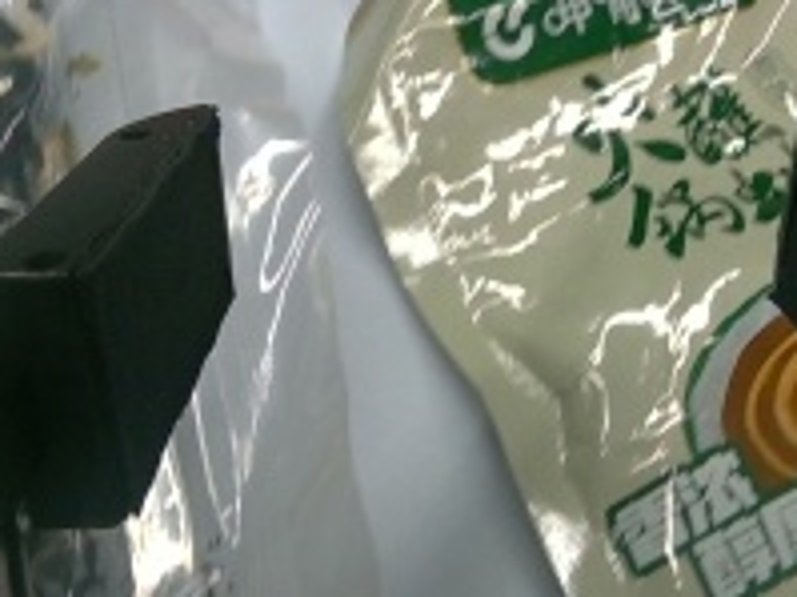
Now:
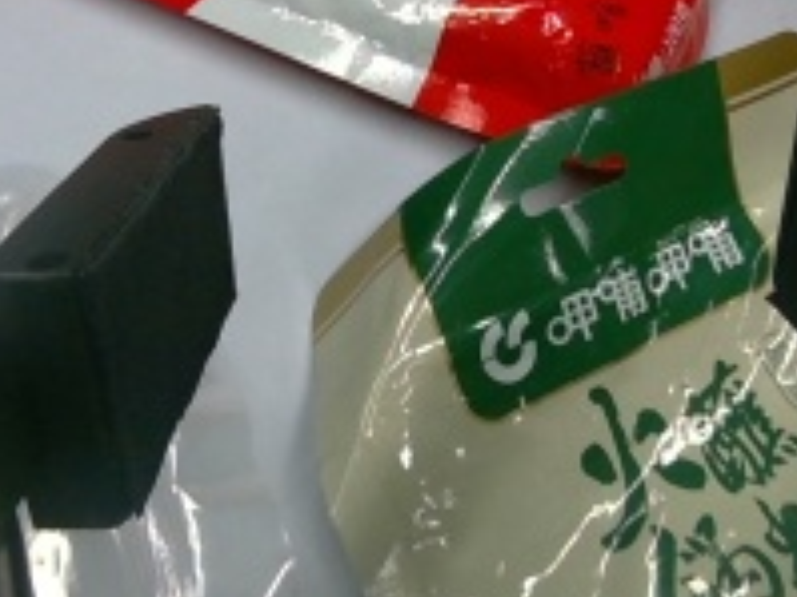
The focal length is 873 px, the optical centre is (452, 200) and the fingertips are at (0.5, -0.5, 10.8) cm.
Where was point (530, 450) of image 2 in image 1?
[526, 112]
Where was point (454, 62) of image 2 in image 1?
out of view
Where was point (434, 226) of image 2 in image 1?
out of view
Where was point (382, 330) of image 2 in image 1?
[398, 7]
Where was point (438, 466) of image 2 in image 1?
[443, 115]
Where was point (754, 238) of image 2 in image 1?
out of view
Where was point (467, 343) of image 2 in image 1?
[472, 20]
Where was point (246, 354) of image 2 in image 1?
[288, 39]
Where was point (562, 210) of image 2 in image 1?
out of view
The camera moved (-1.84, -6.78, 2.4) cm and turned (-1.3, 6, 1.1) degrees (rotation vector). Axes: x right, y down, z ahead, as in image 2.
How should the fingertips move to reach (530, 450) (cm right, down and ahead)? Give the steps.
Match in image 1: (526, 112)
Lens distortion: small
Corrected for the turn = (526, 112) rotated by (1.3, -6, -1.1) degrees = (433, 92)
Shift in y = 92 - 450 = -358 px
Pixels from centre = 92 - 200 = -108 px
Depth = (focal length * move down - pixels from centre * move ahead) / shift = (873 * (-6.78) - (-108) * 2.4) / (-358) = (-5918.94 - (-259.2)) / (-358) = -5659.74 / (-358) = 15.8 cm
Right of the camera = (x - centre x) * depth / focal length = (530 - 452) * 15.8 / 873 = 1.4 cm
Down from the camera = (y - centre y) * depth / focal length = (450 - 200) * 15.8 / 873 = 4.5 cm
From the fingertips = (right, down, depth) - fingertips = (1.4, 4.5, 15.8) - (0.5, -0.5, 10.8) = (0.9, 5.0, 5.0) cm
If I closed now, would that point be between the fingertips? no
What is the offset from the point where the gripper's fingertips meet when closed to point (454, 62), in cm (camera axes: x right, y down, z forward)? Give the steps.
Match in image 1: out of view, so can't triangulate
Estimated depth: about 19.8 cm
Right of the camera = (x - centre x) * depth / focal length = (454 - 452) * 19.8 / 873 = 0.0 cm
Down from the camera = (y - centre y) * depth / focal length = (62 - 200) * 19.8 / 873 = -3.1 cm
From the fingertips = (right, down, depth) - fingertips = (0.0, -3.1, 19.8) - (0.5, -0.5, 10.8) = (-0.5, -2.6, 9.0) cm
If I closed now, would that point be between the fingertips? no
